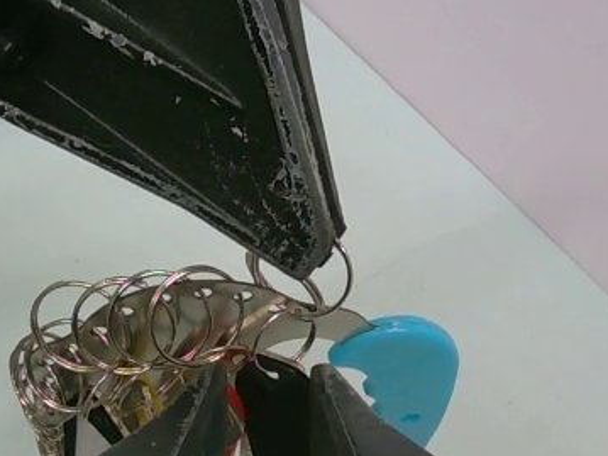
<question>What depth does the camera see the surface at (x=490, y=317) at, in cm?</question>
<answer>Looks like 60.8 centimetres.</answer>
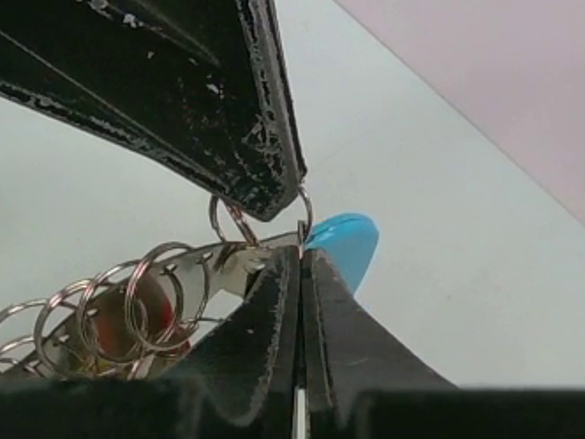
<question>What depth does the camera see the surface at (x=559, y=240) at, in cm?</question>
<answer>Looks like 67.9 centimetres.</answer>
